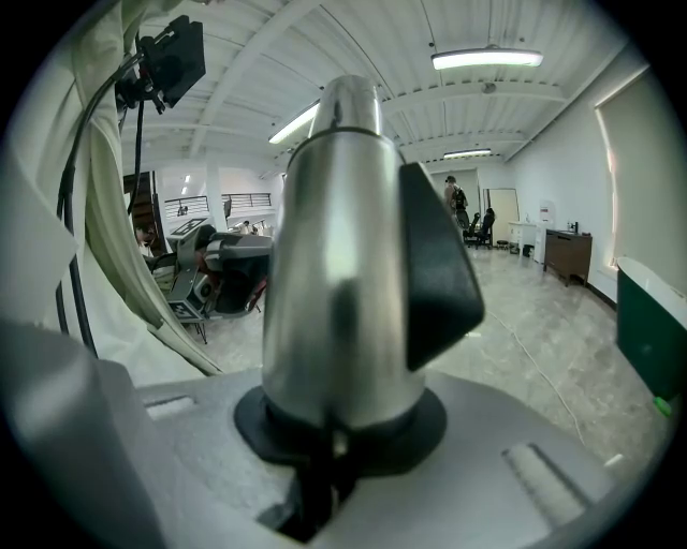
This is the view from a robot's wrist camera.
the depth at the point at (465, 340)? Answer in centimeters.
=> 107.6 centimetres
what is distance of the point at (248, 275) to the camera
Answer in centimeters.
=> 20.5 centimetres
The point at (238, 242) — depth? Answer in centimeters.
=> 19.2 centimetres
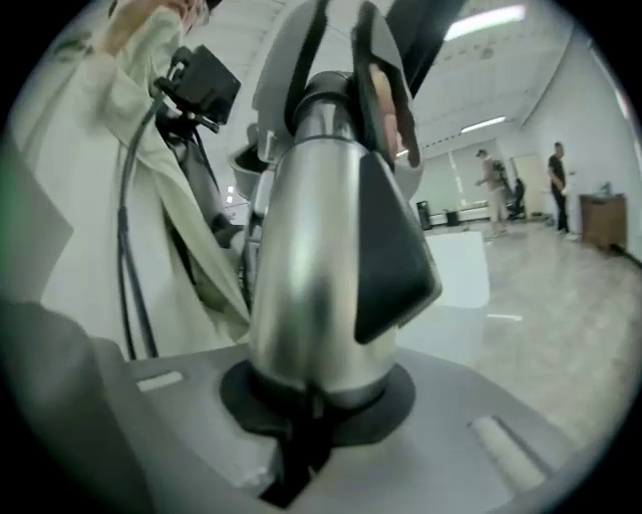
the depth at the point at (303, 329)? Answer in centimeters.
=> 9.2 centimetres
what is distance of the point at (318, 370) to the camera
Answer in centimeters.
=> 8.6 centimetres
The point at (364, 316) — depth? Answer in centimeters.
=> 9.2 centimetres
